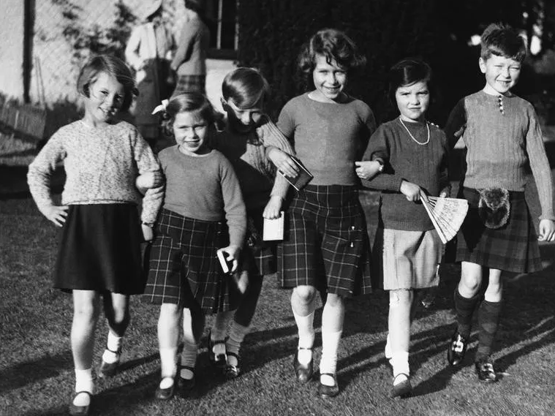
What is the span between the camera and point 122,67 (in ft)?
11.2

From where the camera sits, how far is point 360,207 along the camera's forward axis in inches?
147

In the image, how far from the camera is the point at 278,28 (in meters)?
8.22

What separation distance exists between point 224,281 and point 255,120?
743 millimetres

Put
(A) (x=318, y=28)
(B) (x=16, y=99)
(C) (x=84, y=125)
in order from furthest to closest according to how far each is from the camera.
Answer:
1. (B) (x=16, y=99)
2. (A) (x=318, y=28)
3. (C) (x=84, y=125)

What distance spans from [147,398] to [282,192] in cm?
108

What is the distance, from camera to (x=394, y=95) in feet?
12.3

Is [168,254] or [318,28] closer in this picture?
[168,254]

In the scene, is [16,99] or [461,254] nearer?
[461,254]

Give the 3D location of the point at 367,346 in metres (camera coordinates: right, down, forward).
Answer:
(0.49, 0.75, 4.31)

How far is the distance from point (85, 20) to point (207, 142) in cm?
789

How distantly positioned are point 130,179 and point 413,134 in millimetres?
1295

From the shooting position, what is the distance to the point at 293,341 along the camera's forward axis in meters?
4.32

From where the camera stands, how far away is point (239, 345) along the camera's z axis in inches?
153

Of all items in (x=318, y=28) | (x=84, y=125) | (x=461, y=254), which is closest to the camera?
(x=84, y=125)

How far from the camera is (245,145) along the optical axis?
367 centimetres

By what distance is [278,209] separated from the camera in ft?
11.8

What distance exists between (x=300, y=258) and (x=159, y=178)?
2.39 ft

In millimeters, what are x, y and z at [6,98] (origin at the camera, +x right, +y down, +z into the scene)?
(-3649, -1475, 10720)

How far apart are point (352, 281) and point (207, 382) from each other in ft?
2.69

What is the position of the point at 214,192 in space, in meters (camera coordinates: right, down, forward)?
(-0.27, -0.07, 3.46)

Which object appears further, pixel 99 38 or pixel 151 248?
pixel 99 38

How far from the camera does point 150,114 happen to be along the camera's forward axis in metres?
9.12
